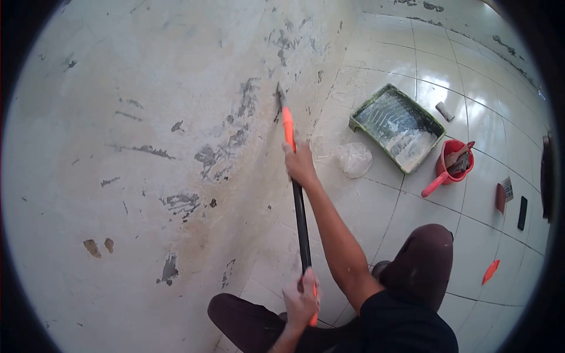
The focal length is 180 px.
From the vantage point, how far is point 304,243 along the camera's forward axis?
0.368 m

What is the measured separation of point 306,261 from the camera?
35.1 cm

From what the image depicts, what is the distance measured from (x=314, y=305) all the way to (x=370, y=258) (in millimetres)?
385

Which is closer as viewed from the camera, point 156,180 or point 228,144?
point 156,180

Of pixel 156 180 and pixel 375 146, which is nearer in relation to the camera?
pixel 156 180

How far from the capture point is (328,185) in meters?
0.716

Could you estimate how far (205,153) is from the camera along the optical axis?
0.400 m

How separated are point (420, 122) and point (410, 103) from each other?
0.092 m

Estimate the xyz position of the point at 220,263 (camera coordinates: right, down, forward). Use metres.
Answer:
(-0.207, 0.309, 0.570)

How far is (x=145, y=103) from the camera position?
0.245 m

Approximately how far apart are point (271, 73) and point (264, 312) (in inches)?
27.01

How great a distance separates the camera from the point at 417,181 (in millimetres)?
541

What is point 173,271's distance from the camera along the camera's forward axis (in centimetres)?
40.1

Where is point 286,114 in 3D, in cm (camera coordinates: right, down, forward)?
(2.3, -18.7, 51.8)

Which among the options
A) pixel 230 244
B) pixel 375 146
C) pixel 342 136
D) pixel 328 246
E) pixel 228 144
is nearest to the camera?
pixel 328 246

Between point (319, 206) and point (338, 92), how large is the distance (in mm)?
683

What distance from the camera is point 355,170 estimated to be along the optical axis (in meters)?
0.603

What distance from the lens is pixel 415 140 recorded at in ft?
1.897

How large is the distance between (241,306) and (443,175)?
2.379ft

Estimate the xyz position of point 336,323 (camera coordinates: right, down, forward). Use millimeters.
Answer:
(236, 597, 529)

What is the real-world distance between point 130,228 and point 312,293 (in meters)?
0.403

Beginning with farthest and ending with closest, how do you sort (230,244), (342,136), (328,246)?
(342,136)
(230,244)
(328,246)

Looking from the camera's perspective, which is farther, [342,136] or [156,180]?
[342,136]
